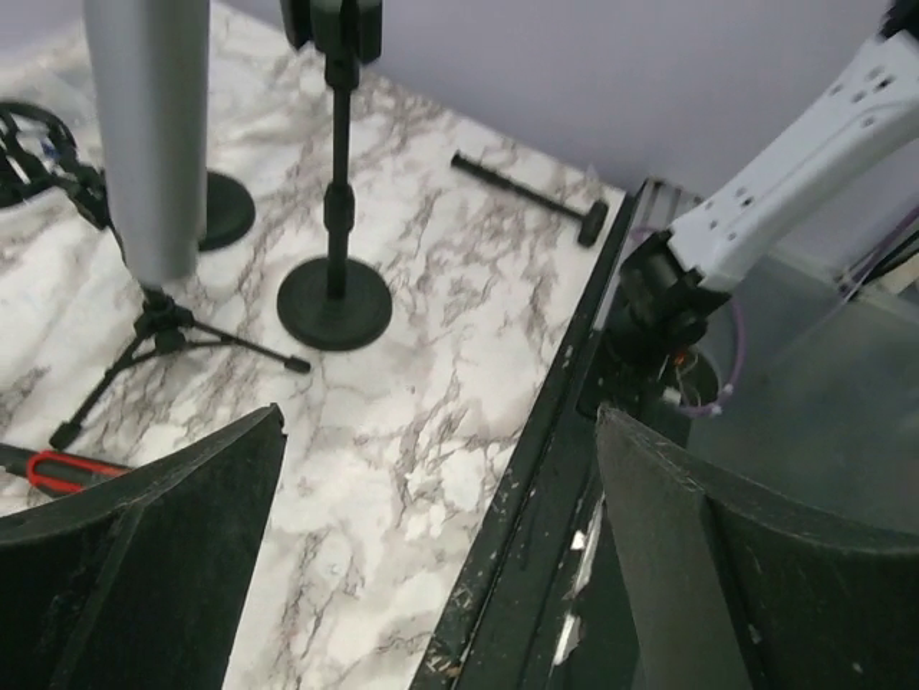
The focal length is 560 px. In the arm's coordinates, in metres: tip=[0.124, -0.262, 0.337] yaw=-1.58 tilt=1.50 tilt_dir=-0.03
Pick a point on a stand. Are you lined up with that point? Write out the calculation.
Stand: pixel (333, 298)
Spot straight below the gripper: (360, 631)
Offset right in the image ≈ -0.055 m
Offset up in the image ≈ 0.283 m
Image right, in the arm's axes = (cos(yaw), sin(yaw)) = (cos(-1.58), sin(-1.58)) = (-0.009, -1.000)
Image up, in the arm's axes = (-sin(yaw), cos(yaw)) = (1.000, -0.009)
Move = offset right × image right + offset up × image up = -0.055 × (-0.009, -1.000) + 0.283 × (1.000, -0.009) = (0.283, 0.052) m
Target = tip + move = (0.124, -0.262) + (0.283, 0.052) = (0.407, -0.210) m
Length of the move = √(0.283² + 0.052²) = 0.288 m
Lined up (within 0.02 m)? 0.288 ≥ 0.02, so no
